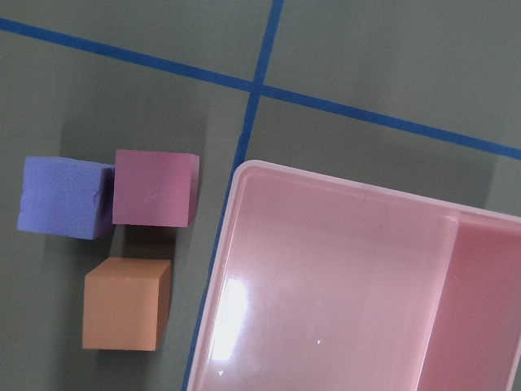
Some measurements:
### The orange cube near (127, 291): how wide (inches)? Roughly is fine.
3

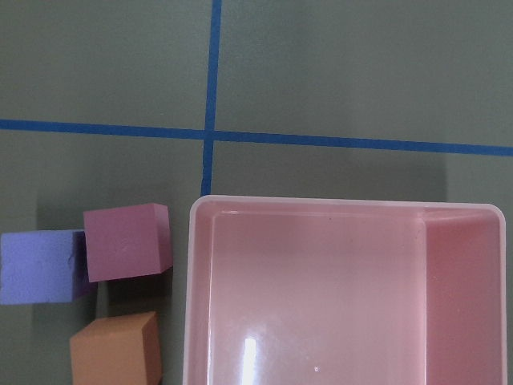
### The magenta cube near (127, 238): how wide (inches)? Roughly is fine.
3

